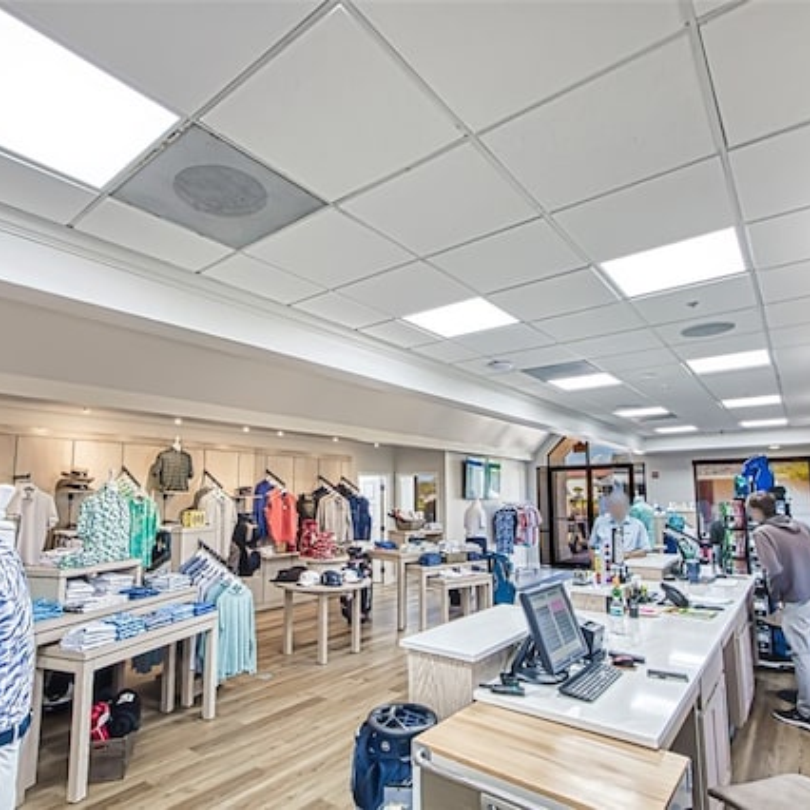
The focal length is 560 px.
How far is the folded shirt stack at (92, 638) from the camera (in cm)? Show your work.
Edges: (59, 644), (116, 628)
Actual size ~ 34.2 cm
Size in the image = sqrt((116 - 59)**2 + (644 - 628)**2) = 59 px
Depth = focal length * actual size / size in the image = 560 * 34.2 / 59 = 324.6 cm
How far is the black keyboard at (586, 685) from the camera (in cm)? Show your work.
Edges: (571, 698), (613, 665)
Actual size ~ 20.2 cm
Size in the image = sqrt((613 - 571)**2 + (698 - 665)**2) = 53 px
Depth = focal length * actual size / size in the image = 560 * 20.2 / 53 = 213.4 cm
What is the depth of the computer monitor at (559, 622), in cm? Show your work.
Edges: (537, 584), (570, 673)
Actual size ~ 37.9 cm
Size in the image = sqrt((570 - 537)**2 + (673 - 584)**2) = 95 px
Depth = focal length * actual size / size in the image = 560 * 37.9 / 95 = 223.4 cm
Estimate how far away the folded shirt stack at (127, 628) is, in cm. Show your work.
Edges: (106, 623), (140, 615)
Actual size ~ 22.3 cm
Size in the image = sqrt((140 - 106)**2 + (623 - 615)**2) = 35 px
Depth = focal length * actual size / size in the image = 560 * 22.3 / 35 = 356.8 cm
